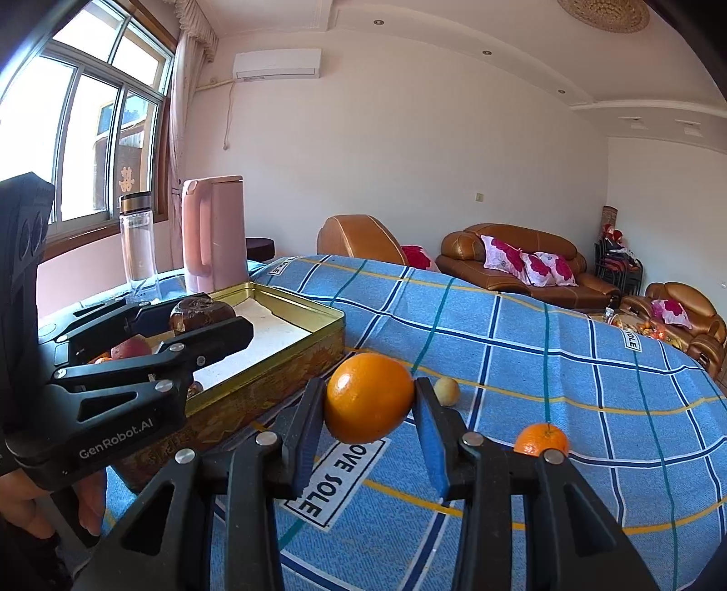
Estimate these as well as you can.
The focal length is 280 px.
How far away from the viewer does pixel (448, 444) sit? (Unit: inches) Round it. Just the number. 3
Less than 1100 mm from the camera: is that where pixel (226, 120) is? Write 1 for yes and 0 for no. 0
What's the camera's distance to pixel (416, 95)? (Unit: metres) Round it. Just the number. 2.08
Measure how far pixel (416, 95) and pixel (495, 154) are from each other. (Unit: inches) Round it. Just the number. 42
